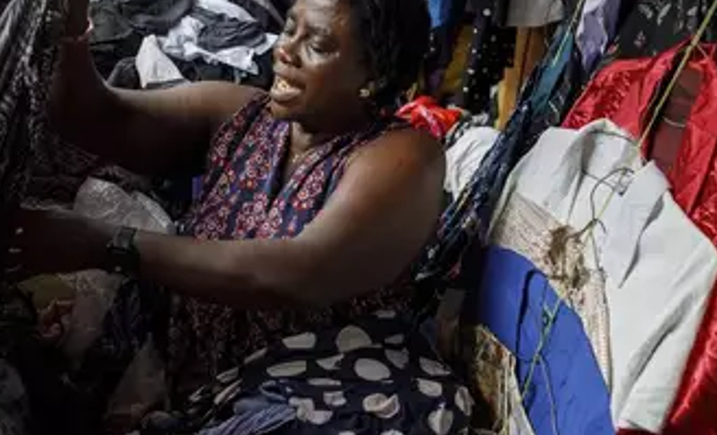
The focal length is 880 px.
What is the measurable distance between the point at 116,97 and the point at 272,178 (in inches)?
13.8

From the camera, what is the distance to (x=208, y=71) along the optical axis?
3.17 meters

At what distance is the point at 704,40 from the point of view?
68.4 inches

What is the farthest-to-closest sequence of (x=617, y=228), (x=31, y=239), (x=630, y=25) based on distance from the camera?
(x=630, y=25) > (x=617, y=228) > (x=31, y=239)

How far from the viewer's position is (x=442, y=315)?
1819mm

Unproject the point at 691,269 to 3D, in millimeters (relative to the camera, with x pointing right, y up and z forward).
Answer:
(514, -81, 1354)

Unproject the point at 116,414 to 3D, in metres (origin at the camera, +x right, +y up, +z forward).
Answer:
(-0.45, -0.36, 1.62)

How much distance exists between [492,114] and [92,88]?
1.54 metres

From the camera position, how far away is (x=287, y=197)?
60.6 inches

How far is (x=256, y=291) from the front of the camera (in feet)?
4.50

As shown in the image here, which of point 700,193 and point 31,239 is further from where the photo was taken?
point 700,193

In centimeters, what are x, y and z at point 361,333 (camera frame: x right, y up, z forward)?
(1, -20, 151)

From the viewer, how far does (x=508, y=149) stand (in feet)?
6.60

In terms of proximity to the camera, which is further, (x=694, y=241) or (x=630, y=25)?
(x=630, y=25)

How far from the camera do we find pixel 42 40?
4.02 feet

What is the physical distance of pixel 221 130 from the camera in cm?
176

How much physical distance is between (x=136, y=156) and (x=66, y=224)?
0.48 m

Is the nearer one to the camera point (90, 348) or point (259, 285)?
point (259, 285)

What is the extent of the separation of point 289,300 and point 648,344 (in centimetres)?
56

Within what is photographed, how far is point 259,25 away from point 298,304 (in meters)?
2.25

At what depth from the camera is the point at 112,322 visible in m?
1.75

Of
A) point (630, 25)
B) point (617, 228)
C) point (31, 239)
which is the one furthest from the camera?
point (630, 25)

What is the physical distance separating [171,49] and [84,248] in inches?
80.2
